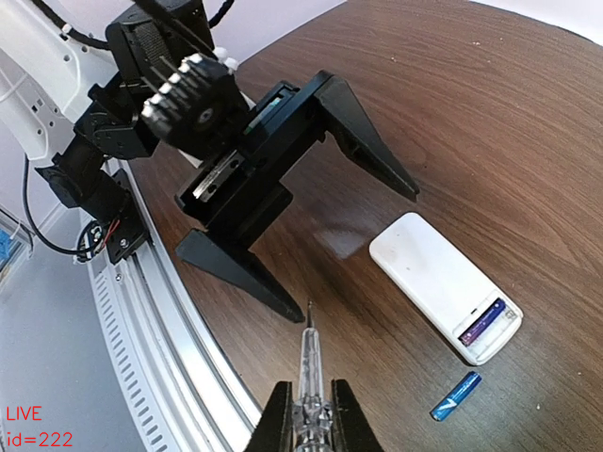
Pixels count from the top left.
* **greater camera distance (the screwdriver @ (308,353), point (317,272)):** Point (317,272)
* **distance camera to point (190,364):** 26.6 cm
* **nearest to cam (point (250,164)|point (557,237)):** Point (250,164)
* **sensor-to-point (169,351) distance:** 27.9 cm
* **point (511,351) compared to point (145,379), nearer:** Point (511,351)
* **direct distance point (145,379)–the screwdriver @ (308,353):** 25.8 cm
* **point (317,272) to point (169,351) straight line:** 16.7 cm
